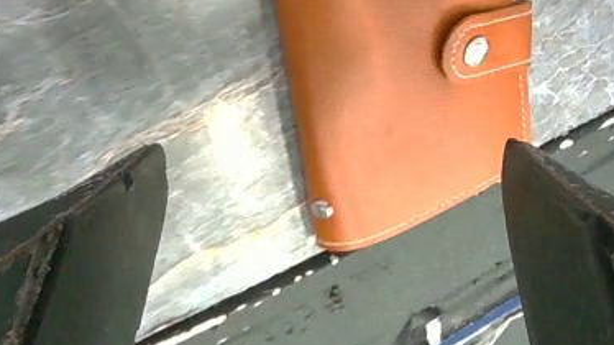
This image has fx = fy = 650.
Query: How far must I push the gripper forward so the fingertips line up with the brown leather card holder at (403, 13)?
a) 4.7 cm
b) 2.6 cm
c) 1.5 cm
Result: a
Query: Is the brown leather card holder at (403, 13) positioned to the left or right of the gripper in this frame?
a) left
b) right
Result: b
